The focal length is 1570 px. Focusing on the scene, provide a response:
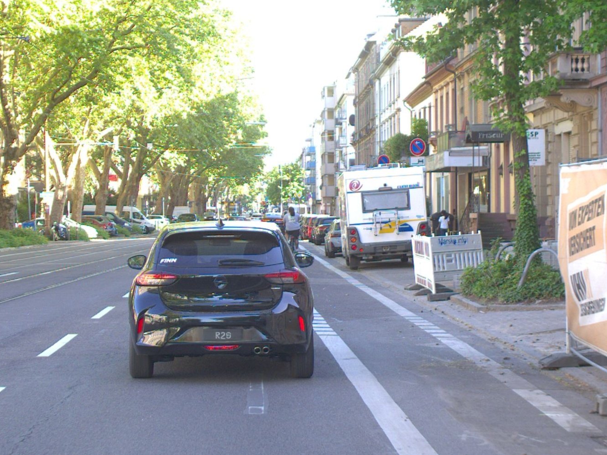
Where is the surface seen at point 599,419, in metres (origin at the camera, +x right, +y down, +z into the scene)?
(2.27, 1.46, 12.12)

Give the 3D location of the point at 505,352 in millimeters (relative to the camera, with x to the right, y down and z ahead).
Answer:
(2286, 1405, 17811)

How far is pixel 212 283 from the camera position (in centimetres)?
1356

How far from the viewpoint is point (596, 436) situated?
37.1ft

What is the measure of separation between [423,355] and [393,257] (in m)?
27.0

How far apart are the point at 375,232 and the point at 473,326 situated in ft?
71.7

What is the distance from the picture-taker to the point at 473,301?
2603 centimetres

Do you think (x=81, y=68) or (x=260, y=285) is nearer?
(x=260, y=285)

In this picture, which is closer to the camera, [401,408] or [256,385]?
[401,408]

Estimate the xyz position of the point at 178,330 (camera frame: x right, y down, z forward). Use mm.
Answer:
(-1084, 890, 13559)

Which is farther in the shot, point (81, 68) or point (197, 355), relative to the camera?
point (81, 68)

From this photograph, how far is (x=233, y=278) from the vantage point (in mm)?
13582

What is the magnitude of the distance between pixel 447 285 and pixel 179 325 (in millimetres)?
14812

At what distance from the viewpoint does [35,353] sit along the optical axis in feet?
57.0

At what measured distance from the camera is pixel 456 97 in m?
78.8

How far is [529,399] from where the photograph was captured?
13362 mm

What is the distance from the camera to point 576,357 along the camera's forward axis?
1560cm

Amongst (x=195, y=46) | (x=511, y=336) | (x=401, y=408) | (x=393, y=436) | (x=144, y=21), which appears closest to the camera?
(x=393, y=436)

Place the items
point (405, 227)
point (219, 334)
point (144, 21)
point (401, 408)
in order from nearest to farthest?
point (401, 408)
point (219, 334)
point (405, 227)
point (144, 21)

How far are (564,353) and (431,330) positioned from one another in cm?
374

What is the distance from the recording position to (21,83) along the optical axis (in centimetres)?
7798

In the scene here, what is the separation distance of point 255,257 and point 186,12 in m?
61.1

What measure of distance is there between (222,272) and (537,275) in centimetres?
1158
